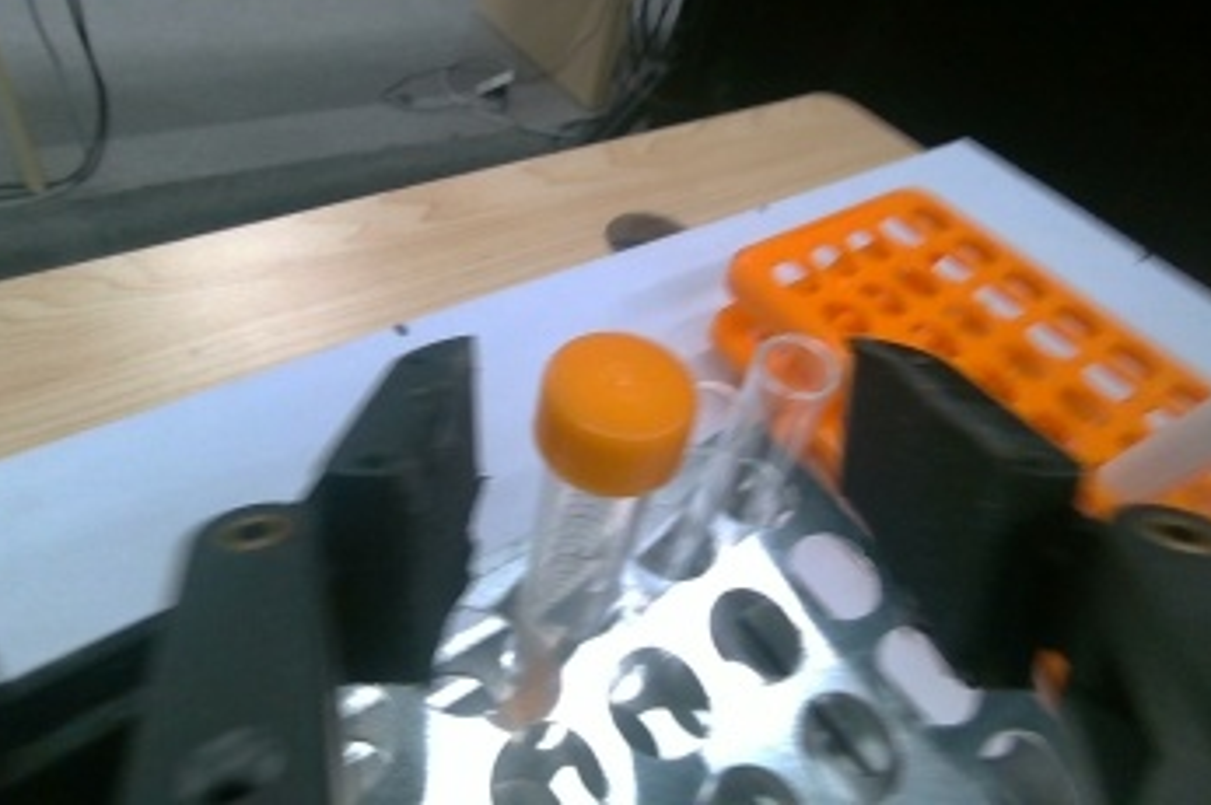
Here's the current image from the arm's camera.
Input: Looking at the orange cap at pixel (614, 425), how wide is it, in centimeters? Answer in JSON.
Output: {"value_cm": 1.9}
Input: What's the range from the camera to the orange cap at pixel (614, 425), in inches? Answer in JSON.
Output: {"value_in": 3.7}
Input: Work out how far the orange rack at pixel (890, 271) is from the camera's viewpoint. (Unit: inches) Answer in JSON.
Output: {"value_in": 10.8}
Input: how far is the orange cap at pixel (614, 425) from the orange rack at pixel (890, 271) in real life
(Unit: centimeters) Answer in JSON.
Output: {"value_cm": 21.6}
